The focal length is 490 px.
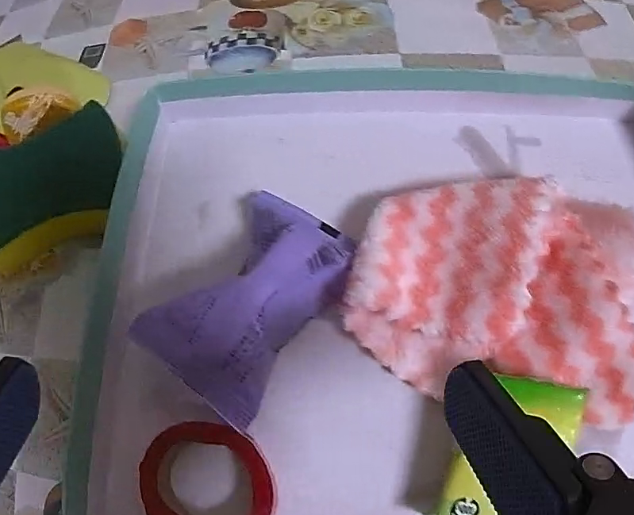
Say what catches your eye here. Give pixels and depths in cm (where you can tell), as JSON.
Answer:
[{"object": "red ring", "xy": [205, 485]}, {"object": "pink-and-white zigzag cloth", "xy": [507, 286], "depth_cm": 17.9}, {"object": "tray", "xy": [102, 294], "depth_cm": 20.3}, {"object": "purple packet", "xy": [253, 302], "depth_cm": 17.8}, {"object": "green-and-yellow sponge", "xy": [47, 191], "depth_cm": 22.5}]

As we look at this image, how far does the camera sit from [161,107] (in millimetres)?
251

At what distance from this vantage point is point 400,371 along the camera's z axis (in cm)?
19.9

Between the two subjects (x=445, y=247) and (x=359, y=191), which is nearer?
(x=445, y=247)

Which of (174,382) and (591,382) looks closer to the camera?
(591,382)

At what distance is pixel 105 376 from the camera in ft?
0.648

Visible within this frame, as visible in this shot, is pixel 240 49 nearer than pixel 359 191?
No

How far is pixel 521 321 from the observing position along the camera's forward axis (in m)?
0.181

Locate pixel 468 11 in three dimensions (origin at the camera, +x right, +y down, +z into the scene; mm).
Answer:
(110, -163, 292)

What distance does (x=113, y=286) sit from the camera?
0.208 m

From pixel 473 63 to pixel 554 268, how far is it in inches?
5.94

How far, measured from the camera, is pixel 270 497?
17.4 cm

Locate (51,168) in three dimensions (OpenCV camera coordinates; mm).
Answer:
(-141, -46, 230)

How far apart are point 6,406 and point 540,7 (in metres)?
0.374

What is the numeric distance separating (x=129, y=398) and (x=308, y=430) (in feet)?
0.271

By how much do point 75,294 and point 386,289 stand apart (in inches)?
6.18

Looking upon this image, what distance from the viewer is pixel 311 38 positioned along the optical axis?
0.952ft

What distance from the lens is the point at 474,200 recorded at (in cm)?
20.2
